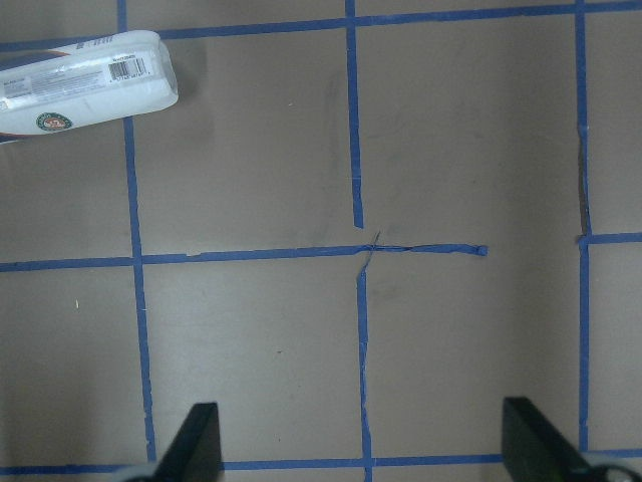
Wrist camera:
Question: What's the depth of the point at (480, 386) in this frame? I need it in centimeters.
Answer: 50.8 cm.

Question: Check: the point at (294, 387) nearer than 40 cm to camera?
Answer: No.

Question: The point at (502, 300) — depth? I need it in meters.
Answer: 0.501 m.

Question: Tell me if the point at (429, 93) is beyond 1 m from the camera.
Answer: No.

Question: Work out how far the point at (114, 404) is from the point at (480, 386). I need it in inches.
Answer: 16.1 in.

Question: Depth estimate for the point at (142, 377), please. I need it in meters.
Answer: 0.520 m.

